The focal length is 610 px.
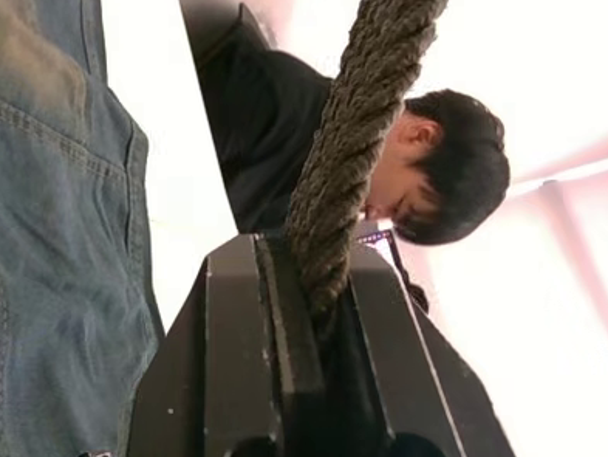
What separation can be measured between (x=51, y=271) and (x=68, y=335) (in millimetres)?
29

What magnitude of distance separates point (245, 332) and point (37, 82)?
268mm

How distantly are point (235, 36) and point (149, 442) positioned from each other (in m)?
0.886

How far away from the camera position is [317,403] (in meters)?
0.062

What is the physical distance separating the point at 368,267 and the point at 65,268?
0.233 m

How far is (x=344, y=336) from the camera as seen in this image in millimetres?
68

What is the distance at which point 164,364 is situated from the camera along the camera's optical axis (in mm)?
64

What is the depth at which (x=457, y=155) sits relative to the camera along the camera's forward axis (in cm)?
98.1

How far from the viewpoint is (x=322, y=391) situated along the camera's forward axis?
6.3 centimetres

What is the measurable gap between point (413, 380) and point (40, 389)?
0.208 m

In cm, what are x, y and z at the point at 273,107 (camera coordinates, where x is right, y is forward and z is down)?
(-4.7, 90.4, -17.7)

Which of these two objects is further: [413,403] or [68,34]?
[68,34]

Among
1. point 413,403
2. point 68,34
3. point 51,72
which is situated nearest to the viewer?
point 413,403

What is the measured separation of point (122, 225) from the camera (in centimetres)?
36.2

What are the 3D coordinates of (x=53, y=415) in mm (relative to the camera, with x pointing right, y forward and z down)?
(-100, 232, 75)

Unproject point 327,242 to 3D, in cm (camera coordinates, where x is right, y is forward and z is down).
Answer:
(0.3, 7.3, 0.2)

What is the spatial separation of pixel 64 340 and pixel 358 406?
22.7 centimetres

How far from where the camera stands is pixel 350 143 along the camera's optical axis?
0.072 meters

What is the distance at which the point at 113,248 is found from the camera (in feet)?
1.099

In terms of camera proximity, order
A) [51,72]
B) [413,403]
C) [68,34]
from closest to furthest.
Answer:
1. [413,403]
2. [51,72]
3. [68,34]

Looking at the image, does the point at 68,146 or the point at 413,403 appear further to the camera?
the point at 68,146

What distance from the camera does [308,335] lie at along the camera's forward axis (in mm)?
67
